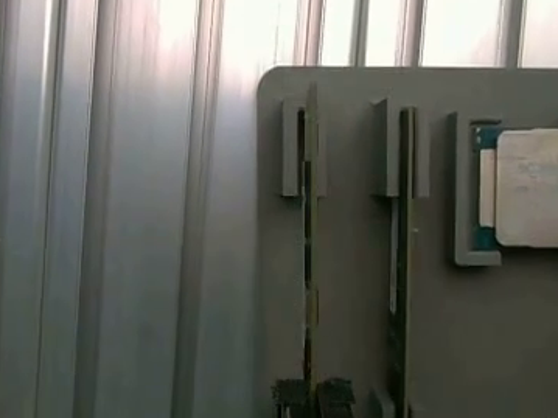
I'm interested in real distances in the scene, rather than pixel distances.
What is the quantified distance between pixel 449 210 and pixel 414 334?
0.05 m

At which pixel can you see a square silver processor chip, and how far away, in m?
(544, 185), 0.226 m

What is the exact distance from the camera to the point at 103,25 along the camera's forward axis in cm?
24.1

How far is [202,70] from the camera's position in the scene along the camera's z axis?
0.802ft

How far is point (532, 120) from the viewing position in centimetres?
23.8

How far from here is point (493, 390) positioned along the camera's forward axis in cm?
24.2

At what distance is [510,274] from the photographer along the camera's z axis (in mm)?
240

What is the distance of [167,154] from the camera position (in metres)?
0.24

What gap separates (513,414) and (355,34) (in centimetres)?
16.3

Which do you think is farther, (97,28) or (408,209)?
(97,28)

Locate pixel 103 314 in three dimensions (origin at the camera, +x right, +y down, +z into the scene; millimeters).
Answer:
(-70, 42, 244)

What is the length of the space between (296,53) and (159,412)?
0.504 feet

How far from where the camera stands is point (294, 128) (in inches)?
8.66

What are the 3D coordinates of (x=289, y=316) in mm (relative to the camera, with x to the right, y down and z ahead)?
(4, 42, 240)

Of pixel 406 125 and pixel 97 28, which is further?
pixel 97 28

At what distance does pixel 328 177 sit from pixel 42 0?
133mm

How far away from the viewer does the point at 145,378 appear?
0.803 ft
